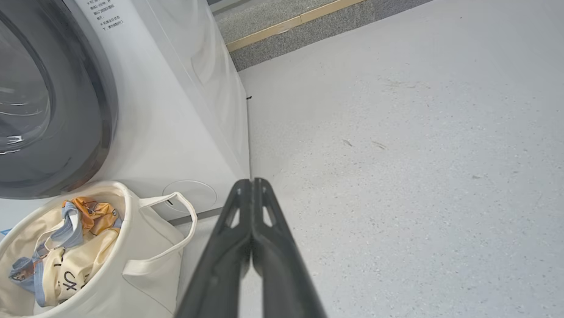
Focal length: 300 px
| the spot at (66, 6)/the spot at (117, 115) farther from lens | The spot at (117, 115) |
| the spot at (163, 130) depth estimate | 49 centimeters |
| estimated depth of the spot at (364, 291) | 49 centimeters |
| the spot at (560, 86) depth estimate | 64 centimeters |
| farther from camera (the spot at (252, 38) vs the spot at (207, 135)) | The spot at (252, 38) |
| 3D distance between the spot at (117, 115) and the spot at (66, 6) | 17 centimeters |
